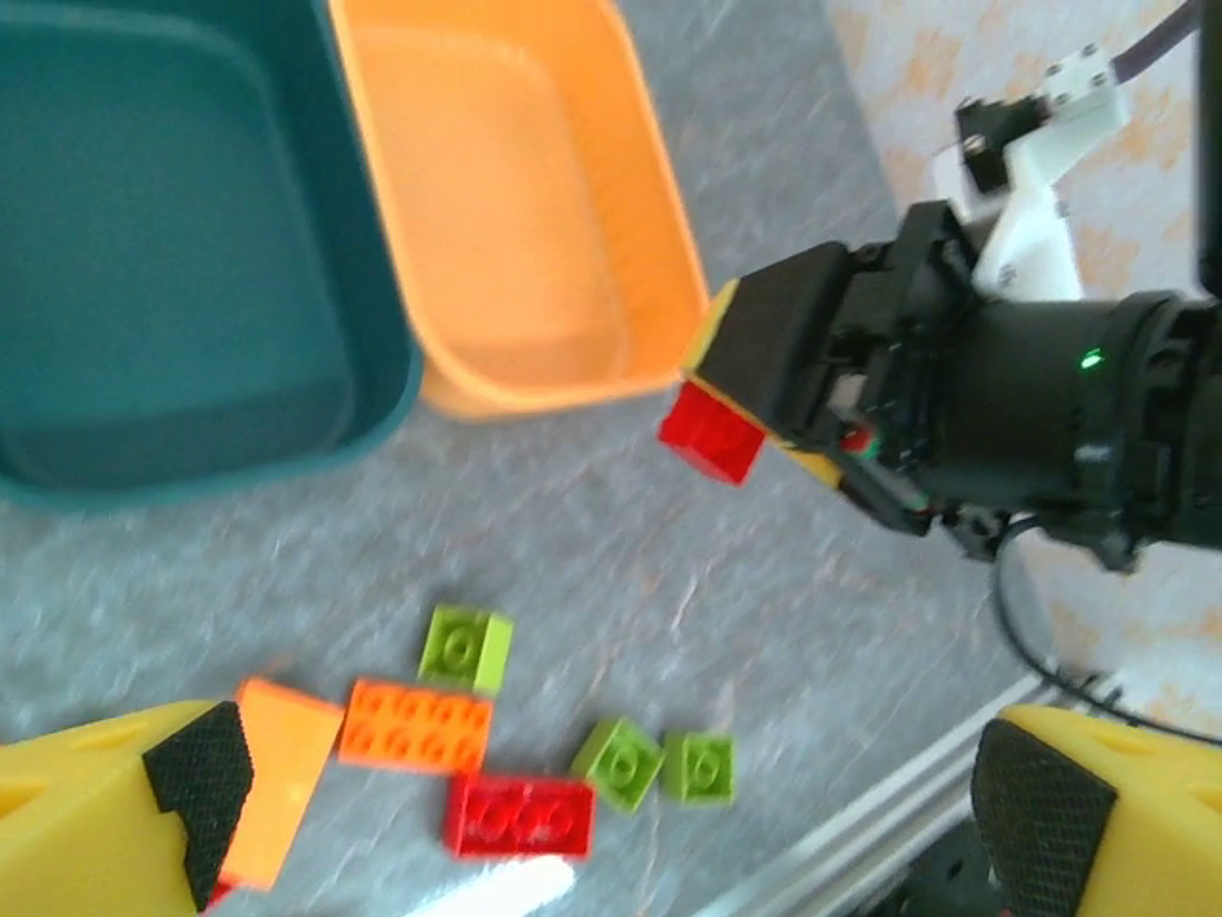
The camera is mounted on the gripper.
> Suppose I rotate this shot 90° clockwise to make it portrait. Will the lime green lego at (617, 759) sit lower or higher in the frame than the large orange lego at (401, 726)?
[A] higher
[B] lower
B
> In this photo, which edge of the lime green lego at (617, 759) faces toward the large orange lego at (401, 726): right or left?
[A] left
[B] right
A
